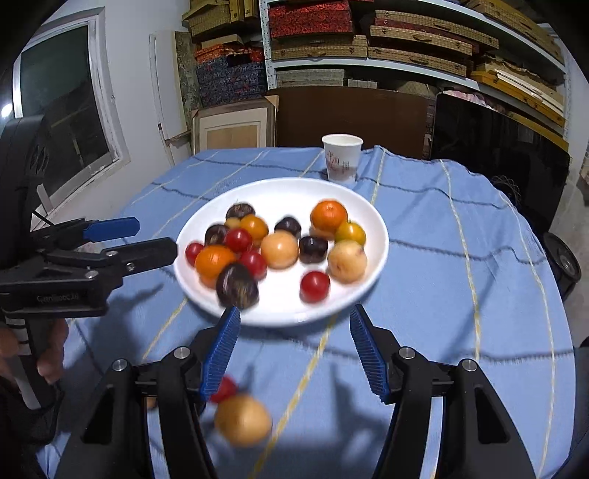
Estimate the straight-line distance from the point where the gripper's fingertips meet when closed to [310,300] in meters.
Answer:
0.080

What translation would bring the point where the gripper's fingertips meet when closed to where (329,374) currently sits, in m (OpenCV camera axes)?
(0.028, 0.067, 0.042)

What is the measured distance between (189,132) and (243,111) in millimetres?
489

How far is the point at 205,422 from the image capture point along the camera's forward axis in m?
0.140

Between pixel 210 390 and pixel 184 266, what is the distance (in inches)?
7.59

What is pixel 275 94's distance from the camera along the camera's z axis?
3.538ft

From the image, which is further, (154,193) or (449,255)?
(154,193)

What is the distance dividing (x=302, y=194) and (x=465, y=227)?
274 mm

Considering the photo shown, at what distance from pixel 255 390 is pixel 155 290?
0.593ft

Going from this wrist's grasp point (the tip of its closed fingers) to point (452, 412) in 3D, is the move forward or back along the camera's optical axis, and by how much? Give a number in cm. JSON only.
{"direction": "back", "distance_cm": 8.0}

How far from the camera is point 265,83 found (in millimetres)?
1114

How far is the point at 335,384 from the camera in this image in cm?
16.3

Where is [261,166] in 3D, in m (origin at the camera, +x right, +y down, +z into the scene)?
(-0.080, -0.195, 0.495)

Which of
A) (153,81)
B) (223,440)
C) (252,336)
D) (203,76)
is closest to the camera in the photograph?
(223,440)

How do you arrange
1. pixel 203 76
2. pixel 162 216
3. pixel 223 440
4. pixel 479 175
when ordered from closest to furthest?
1. pixel 223 440
2. pixel 162 216
3. pixel 479 175
4. pixel 203 76

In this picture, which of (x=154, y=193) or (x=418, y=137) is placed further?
(x=418, y=137)

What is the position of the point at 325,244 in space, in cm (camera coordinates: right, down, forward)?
(3.2, -0.7, 24.5)

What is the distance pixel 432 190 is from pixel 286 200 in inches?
10.91

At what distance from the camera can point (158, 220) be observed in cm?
36.3

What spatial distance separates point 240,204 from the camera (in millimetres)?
314

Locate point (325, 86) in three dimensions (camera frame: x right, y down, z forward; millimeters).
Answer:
(160, -884, 973)

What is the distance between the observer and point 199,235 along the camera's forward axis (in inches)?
11.24

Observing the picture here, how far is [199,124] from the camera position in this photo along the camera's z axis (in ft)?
4.179

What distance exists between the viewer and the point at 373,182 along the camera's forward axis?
0.402m

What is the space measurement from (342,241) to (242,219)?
0.126m

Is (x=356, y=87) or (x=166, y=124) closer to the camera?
(x=356, y=87)

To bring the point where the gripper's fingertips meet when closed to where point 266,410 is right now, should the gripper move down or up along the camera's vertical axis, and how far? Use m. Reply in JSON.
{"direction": "down", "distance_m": 0.080}
